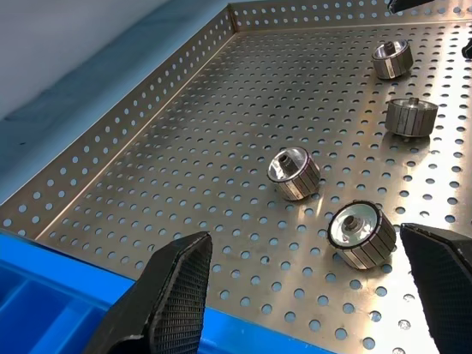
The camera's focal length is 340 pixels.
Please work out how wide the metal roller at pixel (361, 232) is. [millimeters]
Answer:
35 millimetres
